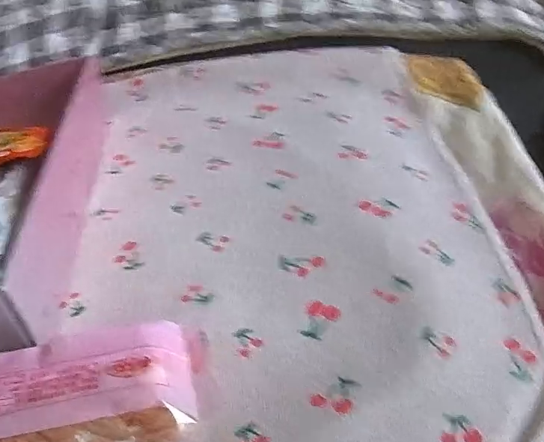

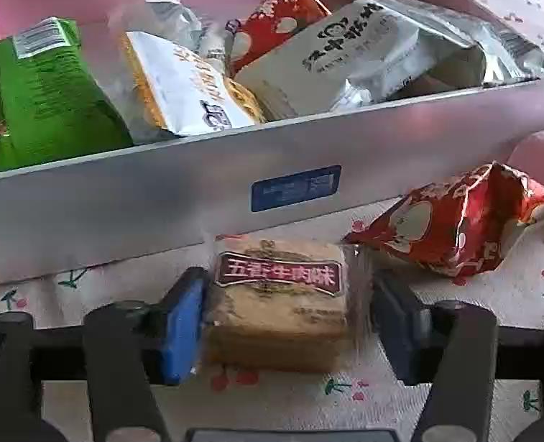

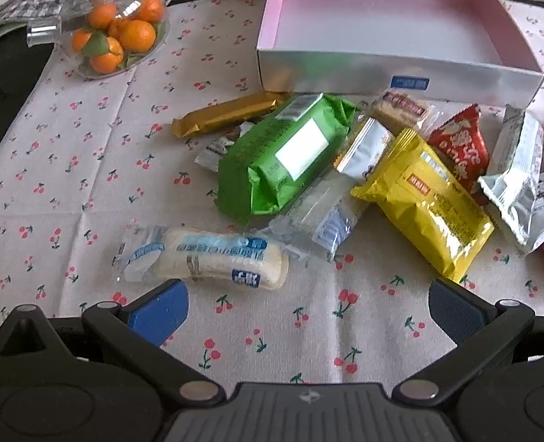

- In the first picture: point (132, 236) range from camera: 24.6 cm.
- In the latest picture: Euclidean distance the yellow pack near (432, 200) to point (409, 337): 7.9 cm.
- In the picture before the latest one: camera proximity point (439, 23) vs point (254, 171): Point (254, 171).
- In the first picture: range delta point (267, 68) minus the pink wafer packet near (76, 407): 20.0 cm.
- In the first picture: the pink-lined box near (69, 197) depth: 23.9 cm.
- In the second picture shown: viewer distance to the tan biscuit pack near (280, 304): 14.1 cm.
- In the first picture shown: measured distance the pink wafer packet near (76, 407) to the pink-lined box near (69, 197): 11.7 cm.
